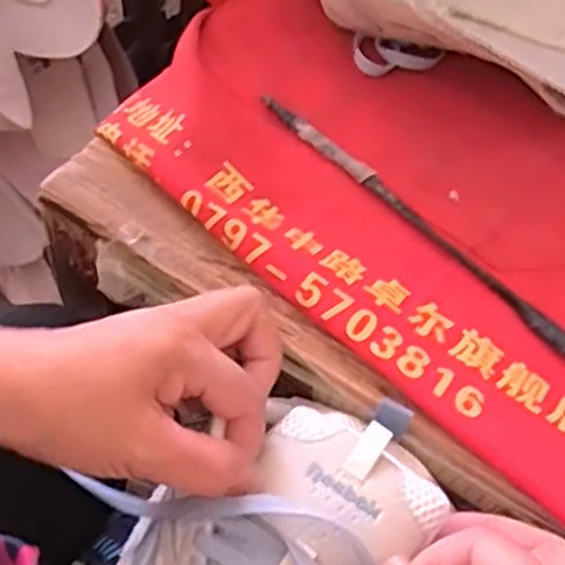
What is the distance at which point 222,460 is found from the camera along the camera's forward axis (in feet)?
1.021

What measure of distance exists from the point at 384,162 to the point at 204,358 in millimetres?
189

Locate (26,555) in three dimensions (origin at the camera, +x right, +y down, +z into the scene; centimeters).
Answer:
(-12.3, 13.1, 36.1)

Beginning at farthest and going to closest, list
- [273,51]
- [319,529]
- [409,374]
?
[273,51] > [409,374] > [319,529]

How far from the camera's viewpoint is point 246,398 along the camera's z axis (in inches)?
12.96

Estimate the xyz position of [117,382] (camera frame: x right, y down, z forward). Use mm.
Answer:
(-65, 39, 296)

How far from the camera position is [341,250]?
1.370 feet

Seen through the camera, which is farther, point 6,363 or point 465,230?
point 465,230

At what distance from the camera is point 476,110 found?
0.478m

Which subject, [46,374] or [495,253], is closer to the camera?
[46,374]

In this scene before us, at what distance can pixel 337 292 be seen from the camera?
39.1 cm

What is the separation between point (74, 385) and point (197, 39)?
0.903 ft

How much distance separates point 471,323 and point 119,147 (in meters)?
0.215

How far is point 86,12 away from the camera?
25.30 inches

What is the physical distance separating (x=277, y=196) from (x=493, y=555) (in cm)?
21.4

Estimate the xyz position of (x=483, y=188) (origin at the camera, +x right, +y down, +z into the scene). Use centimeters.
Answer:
(11.3, -5.4, 44.7)

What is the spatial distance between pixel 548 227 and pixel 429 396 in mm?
131

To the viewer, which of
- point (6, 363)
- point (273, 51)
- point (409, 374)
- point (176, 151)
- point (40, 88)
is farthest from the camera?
point (40, 88)

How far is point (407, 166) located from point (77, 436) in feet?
0.835

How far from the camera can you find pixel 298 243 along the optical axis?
416mm

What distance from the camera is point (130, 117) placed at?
0.445 m

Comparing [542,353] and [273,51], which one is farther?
[273,51]

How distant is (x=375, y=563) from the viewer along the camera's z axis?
1.049 ft
